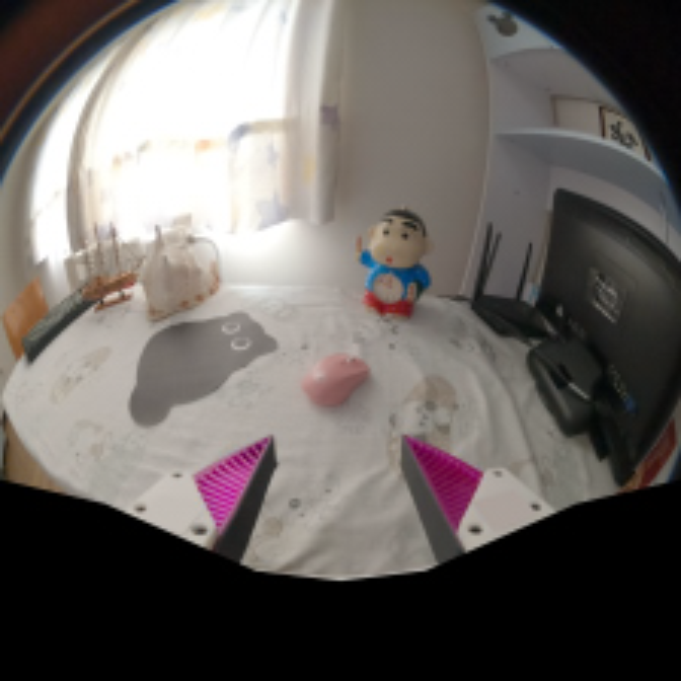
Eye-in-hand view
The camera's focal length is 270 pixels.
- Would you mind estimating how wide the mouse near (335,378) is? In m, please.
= 0.065
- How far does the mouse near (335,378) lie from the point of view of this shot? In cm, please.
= 36.1
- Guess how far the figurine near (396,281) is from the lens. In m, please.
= 0.513
